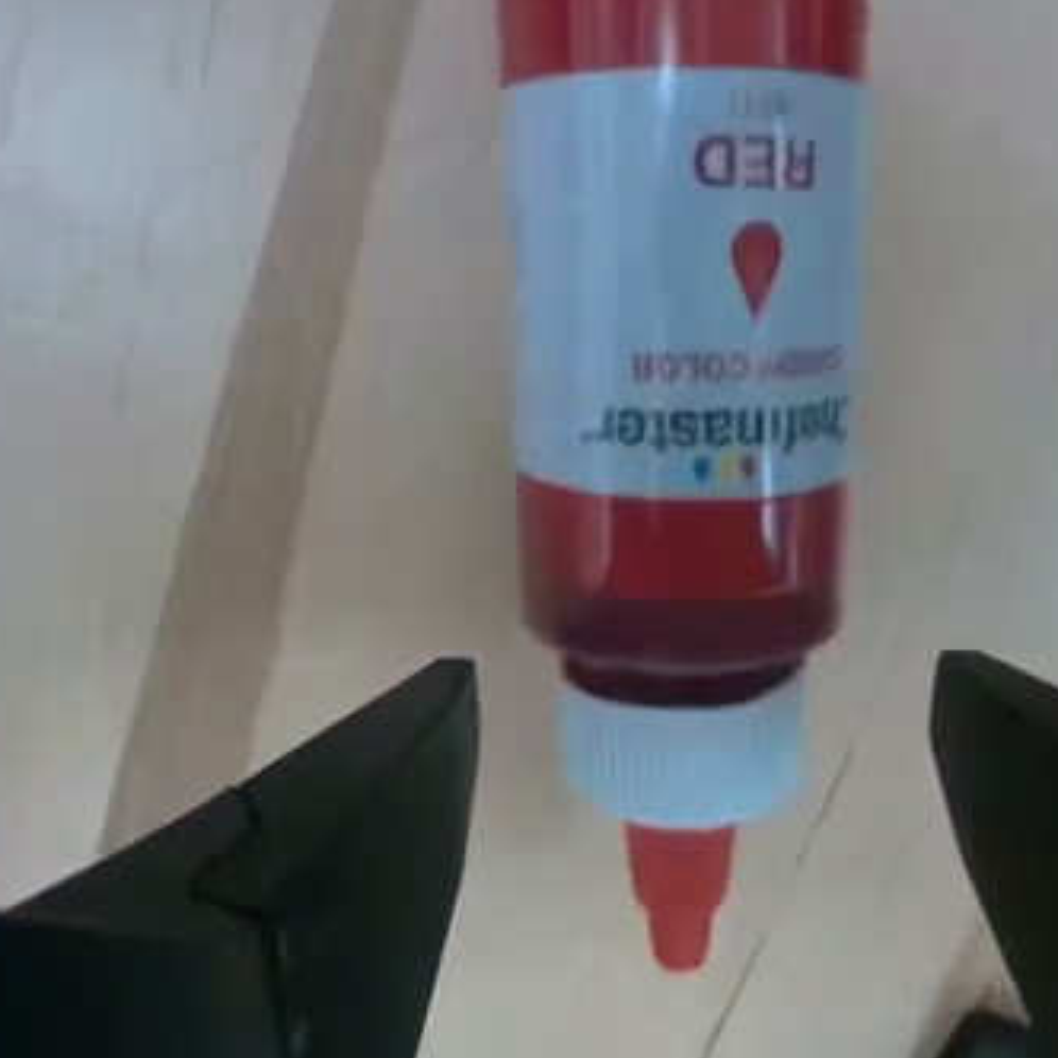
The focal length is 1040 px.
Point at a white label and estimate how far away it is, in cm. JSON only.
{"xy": [686, 164], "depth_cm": 8.7}
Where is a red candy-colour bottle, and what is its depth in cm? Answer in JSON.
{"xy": [686, 36], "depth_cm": 8.4}
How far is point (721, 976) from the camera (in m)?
0.15
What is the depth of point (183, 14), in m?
0.11
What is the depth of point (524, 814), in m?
0.14
